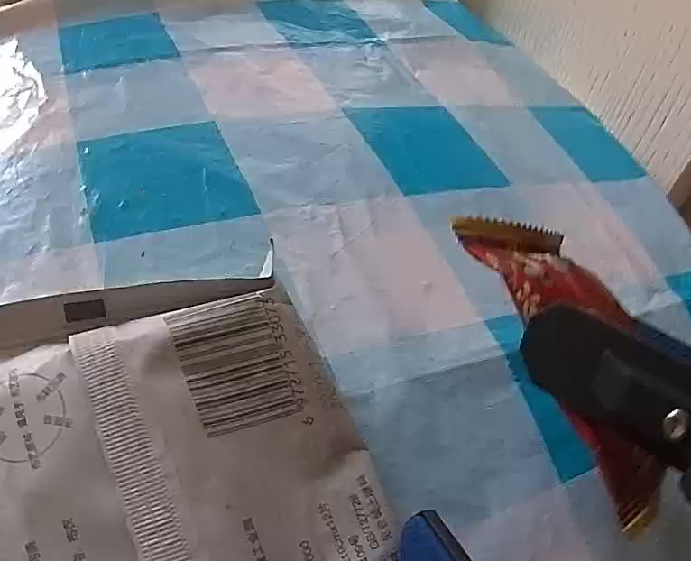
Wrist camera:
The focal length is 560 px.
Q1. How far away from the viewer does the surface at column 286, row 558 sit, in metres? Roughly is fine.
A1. around 0.10 metres

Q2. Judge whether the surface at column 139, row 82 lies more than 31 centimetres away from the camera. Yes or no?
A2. no

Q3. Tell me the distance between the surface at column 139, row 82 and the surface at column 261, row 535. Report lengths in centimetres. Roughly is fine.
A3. around 19 centimetres

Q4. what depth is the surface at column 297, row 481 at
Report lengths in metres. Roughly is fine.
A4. around 0.11 metres

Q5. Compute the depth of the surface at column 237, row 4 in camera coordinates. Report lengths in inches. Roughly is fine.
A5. around 11 inches

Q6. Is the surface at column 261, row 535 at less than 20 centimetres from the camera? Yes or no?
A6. yes

